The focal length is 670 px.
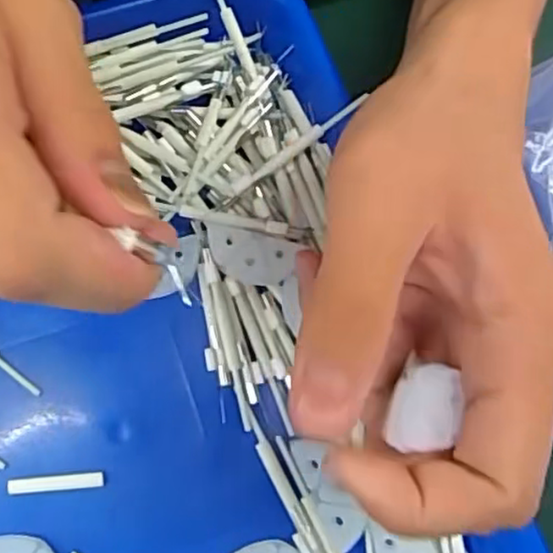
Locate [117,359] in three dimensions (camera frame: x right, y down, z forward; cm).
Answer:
(-6.2, 3.2, 25.3)

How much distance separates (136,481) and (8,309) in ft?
0.267

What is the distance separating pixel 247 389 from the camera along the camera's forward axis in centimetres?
25.6

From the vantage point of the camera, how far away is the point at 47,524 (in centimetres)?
23.4

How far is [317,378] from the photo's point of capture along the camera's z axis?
0.506 feet

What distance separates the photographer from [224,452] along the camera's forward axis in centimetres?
25.1

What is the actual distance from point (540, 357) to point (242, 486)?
126 millimetres

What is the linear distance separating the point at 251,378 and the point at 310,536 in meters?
0.058

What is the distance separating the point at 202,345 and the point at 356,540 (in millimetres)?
87

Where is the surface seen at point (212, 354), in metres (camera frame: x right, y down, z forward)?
(-0.026, 0.029, 0.257)

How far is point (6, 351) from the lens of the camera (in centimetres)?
24.6

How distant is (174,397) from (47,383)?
0.048m

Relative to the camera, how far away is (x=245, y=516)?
246 millimetres

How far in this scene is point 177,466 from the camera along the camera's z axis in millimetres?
248

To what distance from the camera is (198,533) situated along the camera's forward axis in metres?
0.243

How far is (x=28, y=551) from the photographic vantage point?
0.230 meters

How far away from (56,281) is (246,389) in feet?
0.450

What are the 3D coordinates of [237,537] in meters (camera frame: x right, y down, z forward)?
(-0.015, 0.092, 0.244)
